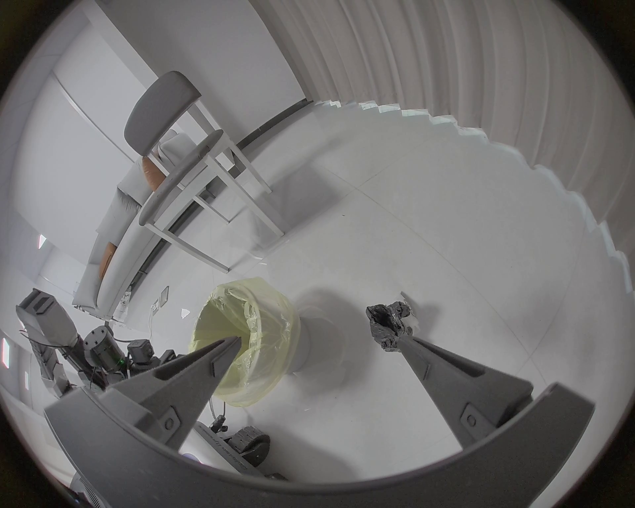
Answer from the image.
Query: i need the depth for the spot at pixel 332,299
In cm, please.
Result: 50.2 cm.
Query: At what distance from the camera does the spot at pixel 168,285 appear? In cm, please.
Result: 103.1 cm.
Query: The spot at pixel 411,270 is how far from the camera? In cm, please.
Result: 43.9 cm.
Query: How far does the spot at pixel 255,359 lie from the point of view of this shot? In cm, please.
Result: 24.5 cm.
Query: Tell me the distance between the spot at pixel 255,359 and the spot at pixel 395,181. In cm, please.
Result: 71.2 cm.
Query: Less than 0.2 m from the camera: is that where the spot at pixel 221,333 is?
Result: No.
